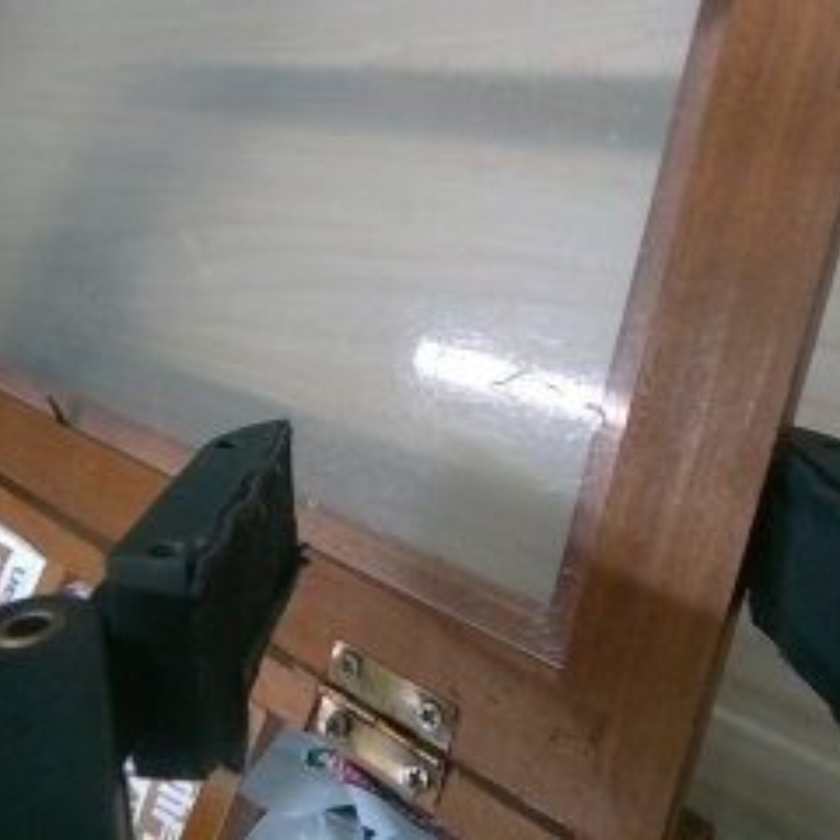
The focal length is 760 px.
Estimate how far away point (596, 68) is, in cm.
19.6
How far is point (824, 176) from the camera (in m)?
0.078
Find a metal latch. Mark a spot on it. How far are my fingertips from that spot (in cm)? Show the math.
Where the fingertips would meet: at (510, 464), depth ≈ 11.2 cm
Metal latch: at (386, 722), depth ≈ 11.6 cm
Ahead = object depth - fingertip depth = 11.6 - 11.2 = 0.4 cm
Right of the fingertips ≈ -1.8 cm
Down from the fingertips ≈ 4.0 cm
Total distance = √(ahead² + right² + down²) = √(0.4² + (-1.8)² + 4.0²) = 4.4 cm
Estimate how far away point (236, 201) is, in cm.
24.9
